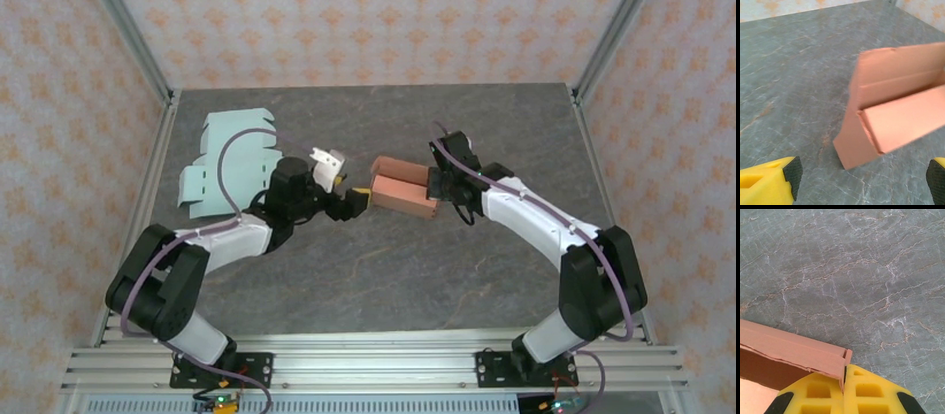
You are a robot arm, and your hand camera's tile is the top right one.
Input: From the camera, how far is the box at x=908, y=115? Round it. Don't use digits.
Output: six inches
